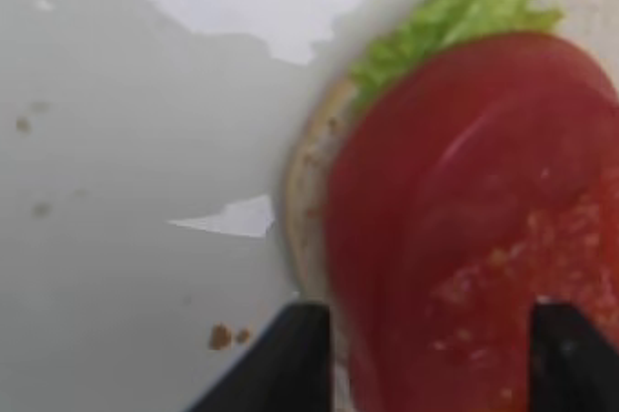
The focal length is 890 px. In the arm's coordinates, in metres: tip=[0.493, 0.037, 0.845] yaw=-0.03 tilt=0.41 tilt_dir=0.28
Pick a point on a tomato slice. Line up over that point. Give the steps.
Tomato slice: pixel (494, 186)
Where the gripper would land: (361, 288)
Offset right in the image ≈ 0.022 m
Offset up in the image ≈ 0.017 m
Image right, in the arm's axes = (cos(yaw), sin(yaw)) = (cos(-0.03), sin(-0.03)) = (1.000, -0.030)
Image up, in the arm's axes = (-sin(yaw), cos(yaw)) = (0.030, 1.000)
Move = offset right × image right + offset up × image up = 0.022 × (1.000, -0.030) + 0.017 × (0.030, 1.000) = (0.023, 0.016) m
New position = tip + move = (0.493, 0.037) + (0.023, 0.016) = (0.516, 0.053) m
Distance to move = √(0.023² + 0.016²) = 0.028 m
Already lined up (within 0.02 m)? 0.028 ≥ 0.02, so no
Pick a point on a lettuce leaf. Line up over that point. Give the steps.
Lettuce leaf: pixel (487, 4)
Where the gripper would land: (361, 288)
Offset right in the image ≈ 0.026 m
Offset up in the image ≈ 0.046 m
Image right, in the arm's axes = (cos(yaw), sin(yaw)) = (cos(-0.03), sin(-0.03)) = (1.000, -0.030)
Image up, in the arm's axes = (-sin(yaw), cos(yaw)) = (0.030, 1.000)
Move = offset right × image right + offset up × image up = 0.026 × (1.000, -0.030) + 0.046 × (0.030, 1.000) = (0.027, 0.045) m
New position = tip + move = (0.493, 0.037) + (0.027, 0.045) = (0.520, 0.082) m
Distance to move = √(0.027² + 0.045²) = 0.052 m
Already lined up (within 0.02 m)? 0.052 ≥ 0.02, so no
